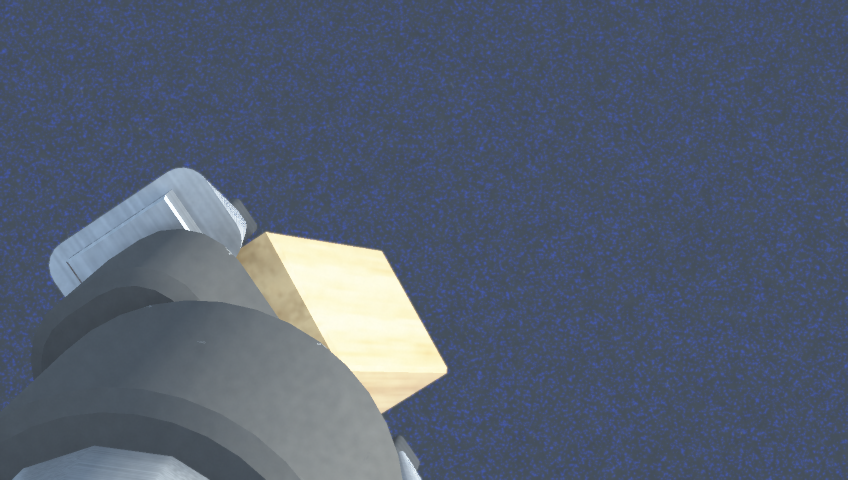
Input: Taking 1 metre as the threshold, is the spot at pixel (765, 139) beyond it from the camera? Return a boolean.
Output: true
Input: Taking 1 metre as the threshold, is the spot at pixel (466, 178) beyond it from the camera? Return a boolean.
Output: true
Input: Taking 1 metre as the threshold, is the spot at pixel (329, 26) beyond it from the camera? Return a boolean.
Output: true
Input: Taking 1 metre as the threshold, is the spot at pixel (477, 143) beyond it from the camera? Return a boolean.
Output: true
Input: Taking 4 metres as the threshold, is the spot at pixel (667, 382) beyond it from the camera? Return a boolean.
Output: false
